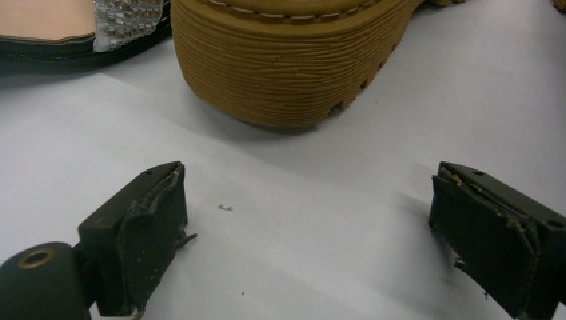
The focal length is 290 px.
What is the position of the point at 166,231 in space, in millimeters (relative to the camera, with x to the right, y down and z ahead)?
(-30, 19, 75)

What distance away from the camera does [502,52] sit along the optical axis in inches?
6.11

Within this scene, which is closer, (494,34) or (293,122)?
(293,122)

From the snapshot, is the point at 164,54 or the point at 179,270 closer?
the point at 179,270

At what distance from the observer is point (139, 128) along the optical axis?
0.126 meters

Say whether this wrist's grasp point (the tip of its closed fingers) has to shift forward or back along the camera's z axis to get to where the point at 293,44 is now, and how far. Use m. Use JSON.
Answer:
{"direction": "back", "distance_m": 0.024}

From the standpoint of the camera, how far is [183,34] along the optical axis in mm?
100

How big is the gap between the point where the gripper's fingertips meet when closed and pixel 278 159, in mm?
13

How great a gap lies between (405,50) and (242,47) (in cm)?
10.6

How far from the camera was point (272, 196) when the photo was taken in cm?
10.8

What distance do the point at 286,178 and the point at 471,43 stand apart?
0.135m

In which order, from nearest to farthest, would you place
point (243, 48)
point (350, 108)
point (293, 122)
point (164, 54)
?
point (243, 48) < point (293, 122) < point (350, 108) < point (164, 54)

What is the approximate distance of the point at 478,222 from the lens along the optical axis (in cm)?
6.8

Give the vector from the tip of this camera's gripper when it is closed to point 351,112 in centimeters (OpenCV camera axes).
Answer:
(2.3, -2.8, 1.9)

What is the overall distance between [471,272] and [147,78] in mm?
152

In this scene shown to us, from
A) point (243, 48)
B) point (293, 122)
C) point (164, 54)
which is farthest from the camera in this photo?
point (164, 54)

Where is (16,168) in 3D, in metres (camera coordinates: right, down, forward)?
(-0.106, 0.004, 0.115)

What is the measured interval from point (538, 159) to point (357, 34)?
0.093m

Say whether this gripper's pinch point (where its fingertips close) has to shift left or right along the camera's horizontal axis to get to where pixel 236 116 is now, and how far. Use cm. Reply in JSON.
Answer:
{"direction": "left", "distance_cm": 2.6}

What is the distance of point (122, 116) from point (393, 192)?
0.394 ft

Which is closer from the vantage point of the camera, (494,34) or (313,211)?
(313,211)

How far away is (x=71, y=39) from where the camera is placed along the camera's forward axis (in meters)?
0.136

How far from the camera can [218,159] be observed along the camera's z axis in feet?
0.385

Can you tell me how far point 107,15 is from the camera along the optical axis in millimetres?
130

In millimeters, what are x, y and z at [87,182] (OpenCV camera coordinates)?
(-75, 9, 111)

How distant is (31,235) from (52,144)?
4.0cm

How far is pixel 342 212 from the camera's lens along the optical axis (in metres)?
0.105
